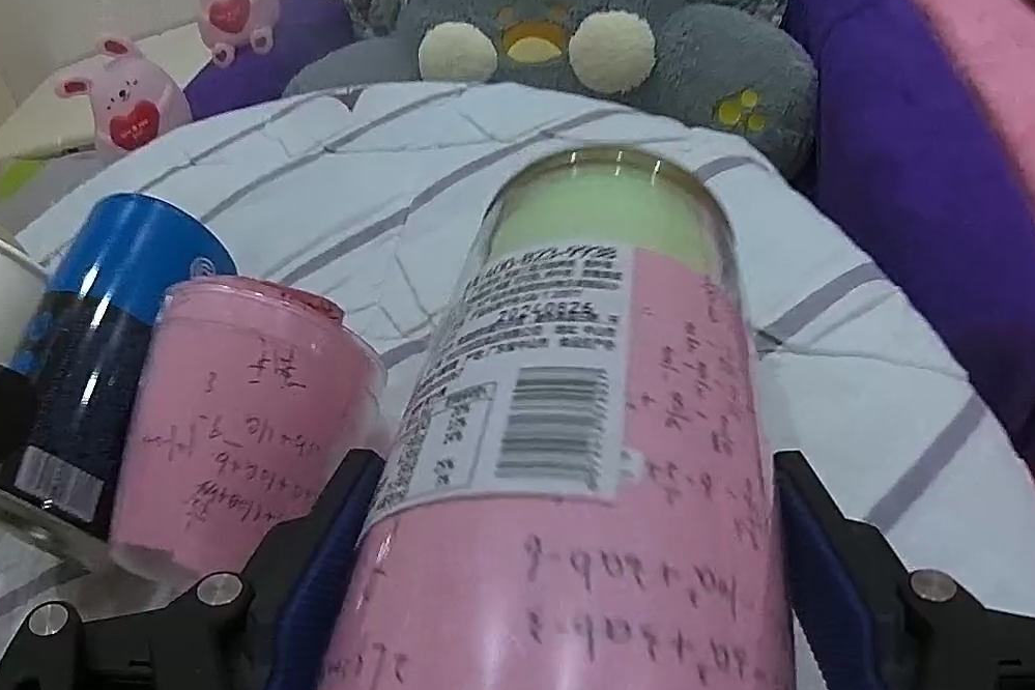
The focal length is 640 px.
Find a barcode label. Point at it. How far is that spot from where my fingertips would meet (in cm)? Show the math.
Where the fingertips would meet: pixel (574, 474), depth ≈ 12.9 cm
Barcode label: pixel (557, 410), depth ≈ 8.7 cm
Ahead = object depth - fingertip depth = 8.7 - 12.9 = -4.2 cm
Right of the fingertips ≈ -0.3 cm
Down from the fingertips ≈ -2.1 cm
Total distance = √(ahead² + right² + down²) = √((-4.2)² + (-0.3)² + (-2.1)²) = 4.7 cm
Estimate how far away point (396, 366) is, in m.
0.189
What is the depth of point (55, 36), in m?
1.150
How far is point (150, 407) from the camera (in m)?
0.121
